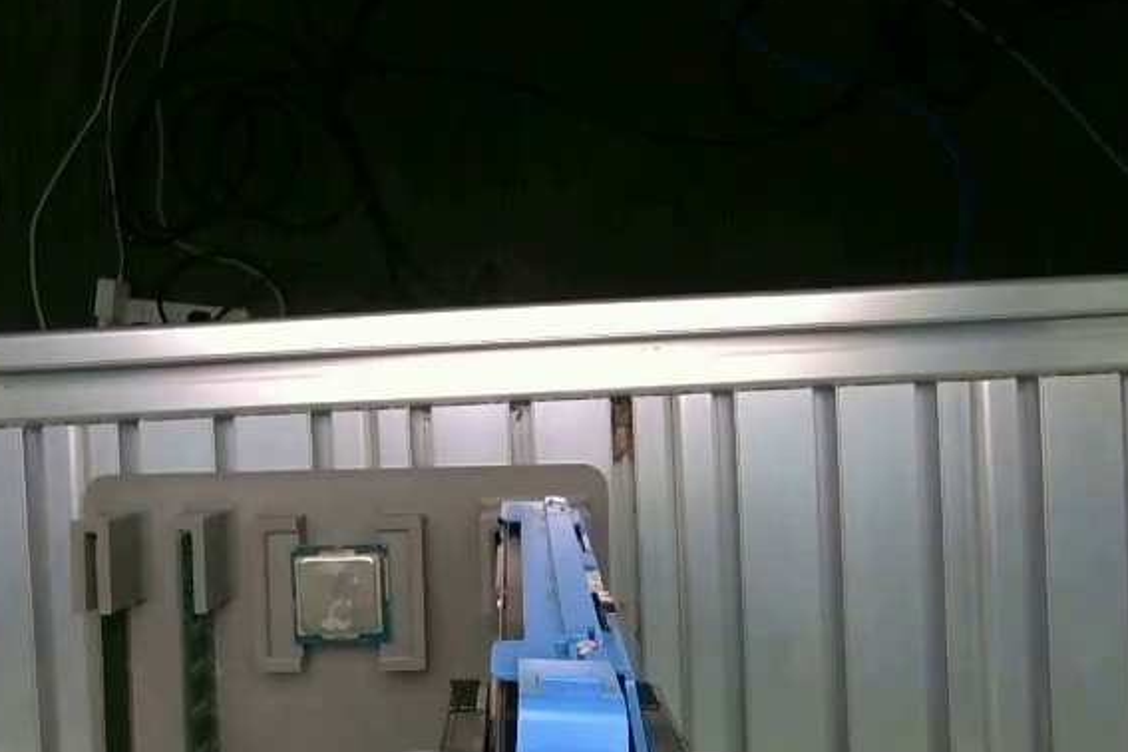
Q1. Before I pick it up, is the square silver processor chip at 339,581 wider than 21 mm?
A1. Yes.

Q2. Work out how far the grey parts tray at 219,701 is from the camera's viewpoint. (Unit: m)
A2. 0.31 m.

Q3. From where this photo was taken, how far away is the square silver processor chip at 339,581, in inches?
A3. 12 in.

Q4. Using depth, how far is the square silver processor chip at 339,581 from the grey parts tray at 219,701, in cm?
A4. 7 cm.

